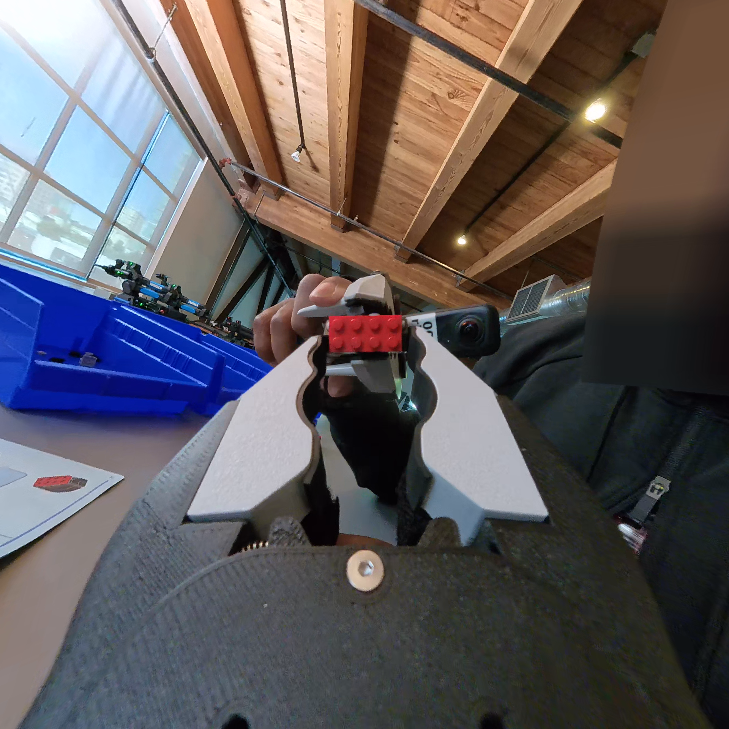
<question>Judging from the image, how far is the spot at pixel column 413, row 41 from the spot at pixel column 624, row 24 (m)? No need to be exact. Digits only.</question>
<answer>1.3</answer>
<question>Judging from the image, how far is the spot at pixel column 596, row 24 from the spot at pixel column 351, row 124 (m)? No need to be exact. Digits only.</question>
<answer>2.0</answer>
<question>Judging from the image, how far is the spot at pixel column 162, row 164 from the spot at pixel column 27, row 409 (m)? No need to be exact. Digits only.</question>
<answer>4.5</answer>
<question>Compared to the spot at pixel column 596, row 24, how much farther from the lens is the spot at pixel column 162, row 164 (m)? No need to be exact. Digits only.</question>
<answer>1.7</answer>
<question>Tell me the distance from the viewpoint to the spot at pixel column 413, row 41. Report lengths in m. No need to be exact. Digits only.</question>
<answer>2.3</answer>
